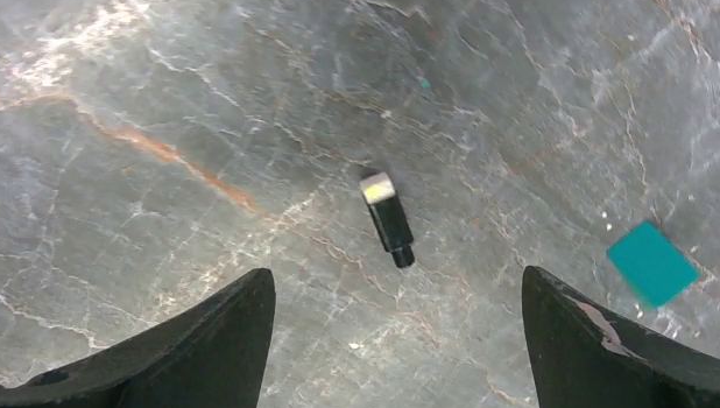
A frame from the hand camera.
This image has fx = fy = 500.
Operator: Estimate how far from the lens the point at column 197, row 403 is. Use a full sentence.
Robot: From where the picture was taken, the point at column 197, row 403 is about 9.4 cm away.
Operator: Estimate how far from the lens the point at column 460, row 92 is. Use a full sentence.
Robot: From where the picture was taken, the point at column 460, row 92 is about 19.6 cm away.
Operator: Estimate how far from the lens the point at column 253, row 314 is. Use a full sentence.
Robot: From where the picture was taken, the point at column 253, row 314 is about 13.0 cm away.
